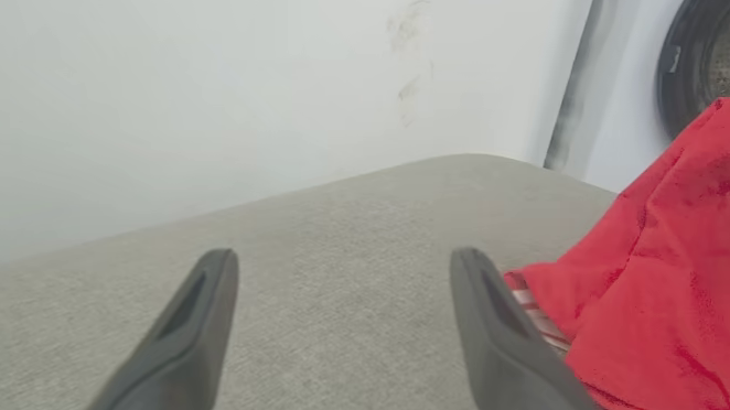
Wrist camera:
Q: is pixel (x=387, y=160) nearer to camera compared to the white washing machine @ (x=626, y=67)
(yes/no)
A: Yes
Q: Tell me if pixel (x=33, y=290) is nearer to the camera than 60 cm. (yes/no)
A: Yes
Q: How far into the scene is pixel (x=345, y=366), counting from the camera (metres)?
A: That's 0.255 m.
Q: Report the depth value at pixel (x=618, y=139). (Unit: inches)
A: Depth: 44.5 in.
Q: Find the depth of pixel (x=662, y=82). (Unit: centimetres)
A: It's roughly 101.7 cm from the lens.
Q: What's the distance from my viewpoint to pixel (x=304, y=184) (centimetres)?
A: I'd estimate 73.3 cm.
